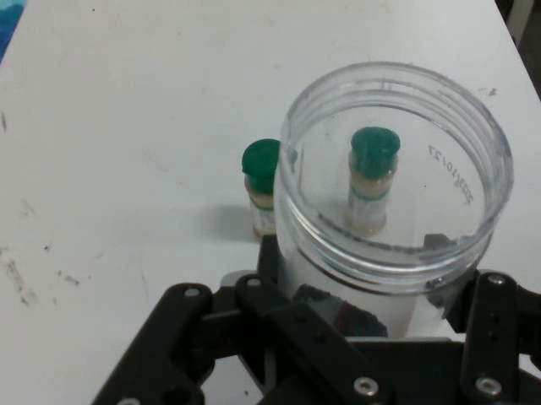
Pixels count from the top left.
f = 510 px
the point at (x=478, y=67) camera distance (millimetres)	551
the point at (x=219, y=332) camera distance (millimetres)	138
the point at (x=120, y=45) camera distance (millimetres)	616
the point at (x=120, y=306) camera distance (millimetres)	421
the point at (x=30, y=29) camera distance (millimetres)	645
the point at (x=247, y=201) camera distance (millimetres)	473
